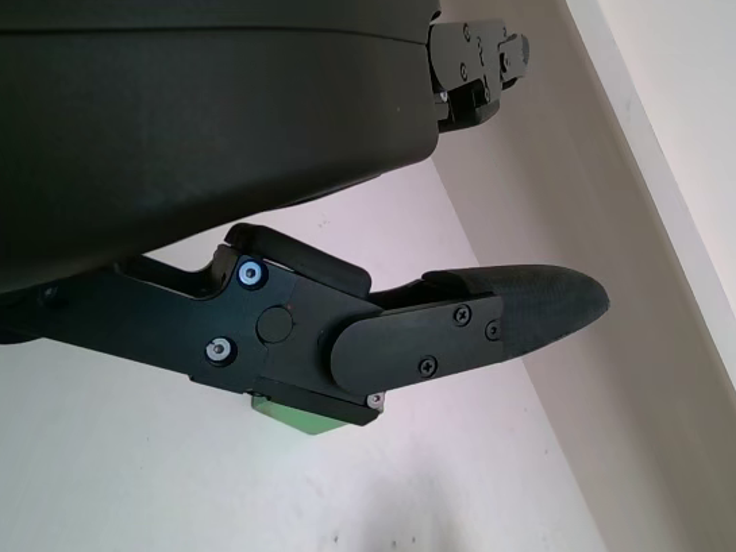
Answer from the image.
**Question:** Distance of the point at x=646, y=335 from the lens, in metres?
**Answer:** Close to 0.581 m.

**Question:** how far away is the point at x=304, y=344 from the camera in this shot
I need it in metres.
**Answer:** Maybe 0.087 m.

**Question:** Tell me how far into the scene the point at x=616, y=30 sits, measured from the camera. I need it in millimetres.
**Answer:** Around 537 mm.

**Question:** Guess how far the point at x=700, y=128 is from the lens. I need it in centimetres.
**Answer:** It's about 53.3 cm away.

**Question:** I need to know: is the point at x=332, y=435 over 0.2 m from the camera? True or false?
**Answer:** True.

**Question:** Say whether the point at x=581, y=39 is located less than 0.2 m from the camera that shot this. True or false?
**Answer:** False.

